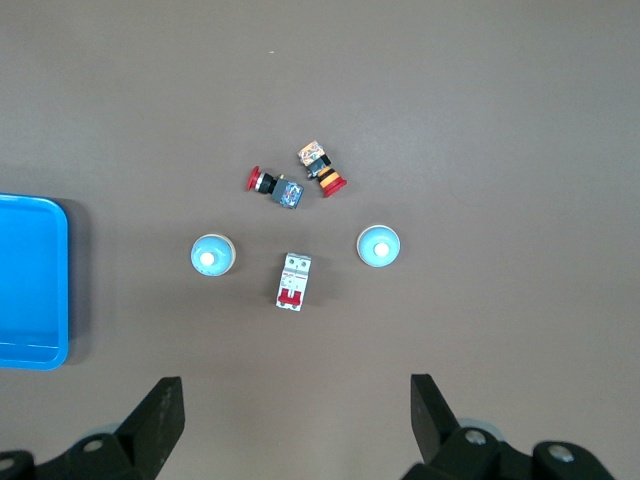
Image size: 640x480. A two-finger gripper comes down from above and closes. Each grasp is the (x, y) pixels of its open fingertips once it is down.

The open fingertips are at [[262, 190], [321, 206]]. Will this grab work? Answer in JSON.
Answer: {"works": false, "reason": "finger_hits_object"}

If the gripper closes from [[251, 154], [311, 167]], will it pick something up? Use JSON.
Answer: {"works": false, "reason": "misses"}

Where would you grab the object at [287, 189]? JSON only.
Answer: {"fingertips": [[269, 204], [284, 169]]}

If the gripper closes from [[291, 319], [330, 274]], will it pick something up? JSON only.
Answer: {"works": false, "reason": "slips"}

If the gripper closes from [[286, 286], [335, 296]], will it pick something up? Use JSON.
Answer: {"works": false, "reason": "finger_hits_object"}

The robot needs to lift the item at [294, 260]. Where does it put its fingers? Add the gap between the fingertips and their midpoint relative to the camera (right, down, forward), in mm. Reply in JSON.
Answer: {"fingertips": [[275, 277], [313, 284]], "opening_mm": 56, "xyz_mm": [-41, 57, 561]}

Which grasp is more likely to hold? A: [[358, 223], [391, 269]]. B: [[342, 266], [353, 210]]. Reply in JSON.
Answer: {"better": "A", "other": "misses"}

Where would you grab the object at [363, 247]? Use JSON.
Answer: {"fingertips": [[357, 263], [397, 226]]}

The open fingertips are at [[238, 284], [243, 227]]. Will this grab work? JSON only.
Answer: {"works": false, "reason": "slips"}

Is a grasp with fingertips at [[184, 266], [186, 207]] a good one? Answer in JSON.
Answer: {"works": false, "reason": "misses"}

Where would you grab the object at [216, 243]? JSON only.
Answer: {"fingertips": [[199, 230], [231, 274]]}

